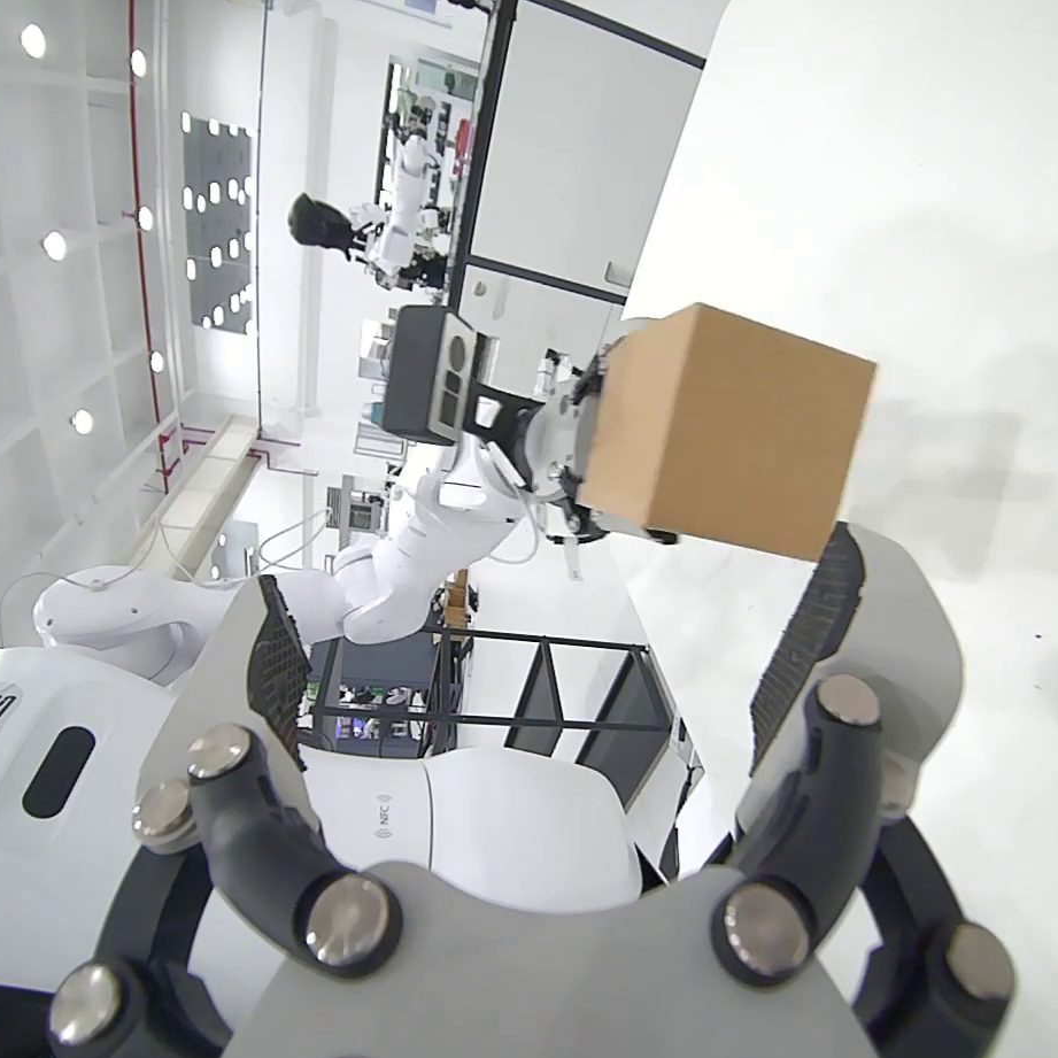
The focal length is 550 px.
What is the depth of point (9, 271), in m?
4.161
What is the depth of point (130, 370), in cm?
571.3
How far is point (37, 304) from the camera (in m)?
4.445
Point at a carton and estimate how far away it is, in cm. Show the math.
Position in the image: (728, 432)
Edges: (695, 537), (754, 322)
Span in pixels = sqrt((754 - 695)**2 + (537 - 322)**2) = 223 px
True span ~ 8.2 cm
Distance from the camera = focal length * true span / span in pixels = 550 * 8.2 / 223 = 20.2 cm
